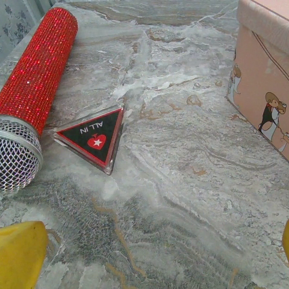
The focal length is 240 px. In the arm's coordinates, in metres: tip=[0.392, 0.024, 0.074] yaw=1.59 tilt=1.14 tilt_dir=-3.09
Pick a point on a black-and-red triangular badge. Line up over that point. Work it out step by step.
Black-and-red triangular badge: at (94, 137)
Going straight down, the gripper lands at: (169, 267)
Offset right in the image ≈ -0.058 m
Offset up in the image ≈ 0.093 m
Image right, in the arm's axes = (cos(yaw), sin(yaw)) = (cos(1.59), sin(1.59)) = (-0.019, 1.000)
Image up, in the arm's axes = (-sin(yaw), cos(yaw)) = (-1.000, -0.019)
Move = offset right * image right + offset up * image up = -0.058 * (-0.019, 1.000) + 0.093 * (-1.000, -0.019) = (-0.092, -0.060) m
Goal = tip + move = (0.392, 0.024) + (-0.092, -0.060) = (0.300, -0.036) m
Length of the move = sqrt((-0.092)^2 + (-0.060)^2) = 0.110 m
Lined up before the move (within 0.02 m)? 0.110 >= 0.02, so no
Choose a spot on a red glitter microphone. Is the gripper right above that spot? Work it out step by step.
Red glitter microphone: at (31, 78)
Going straight down, the gripper lands at: (169, 267)
Offset right in the image ≈ -0.112 m
Offset up in the image ≈ 0.136 m
Image right, in the arm's axes = (cos(yaw), sin(yaw)) = (cos(1.59), sin(1.59)) = (-0.019, 1.000)
Image up, in the arm's axes = (-sin(yaw), cos(yaw)) = (-1.000, -0.019)
Move = offset right * image right + offset up * image up = -0.112 * (-0.019, 1.000) + 0.136 * (-1.000, -0.019) = (-0.134, -0.115) m
Goal = tip + move = (0.392, 0.024) + (-0.134, -0.115) = (0.258, -0.091) m
Length of the move = sqrt((-0.134)^2 + (-0.115)^2) = 0.177 m
Lined up (within 0.02 m)? 0.177 >= 0.02, so no
